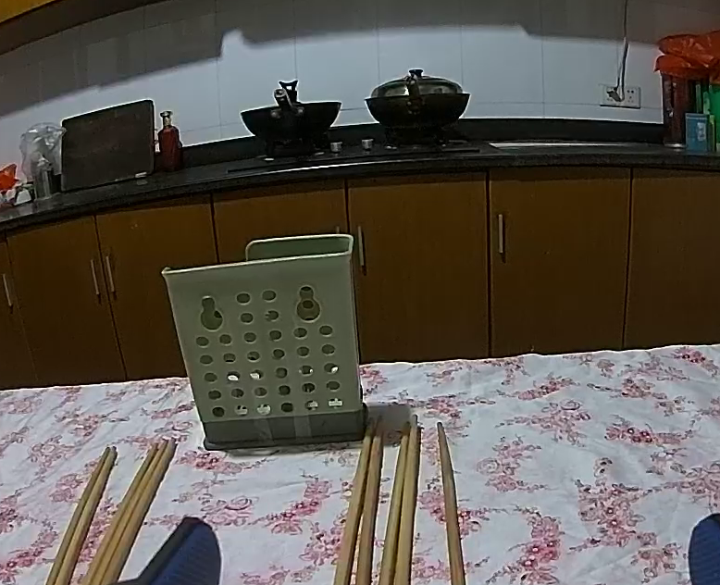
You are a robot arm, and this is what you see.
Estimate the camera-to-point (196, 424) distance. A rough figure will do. About 47 cm
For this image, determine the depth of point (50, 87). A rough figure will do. About 205 cm
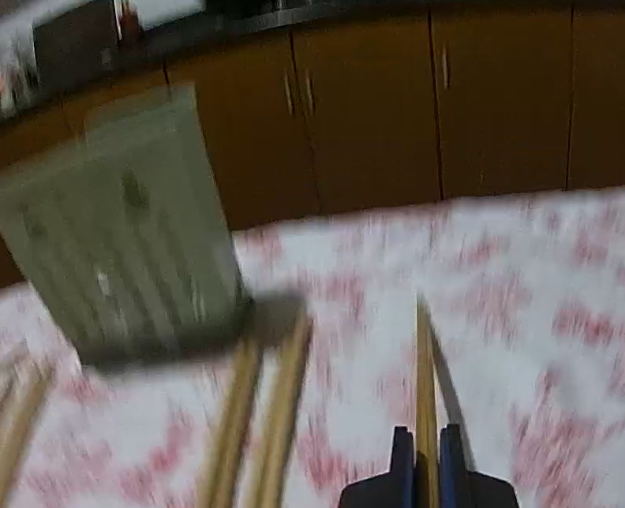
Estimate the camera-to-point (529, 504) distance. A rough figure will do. About 16 cm
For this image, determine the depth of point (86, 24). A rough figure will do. About 173 cm
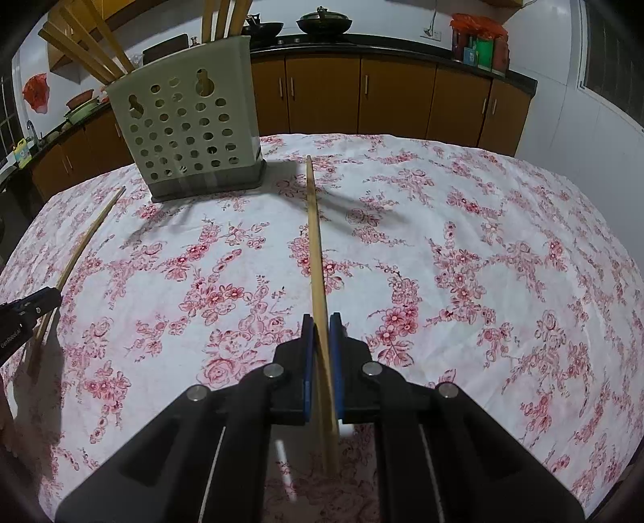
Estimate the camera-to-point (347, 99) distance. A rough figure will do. About 111 cm
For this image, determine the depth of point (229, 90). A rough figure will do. About 15 cm
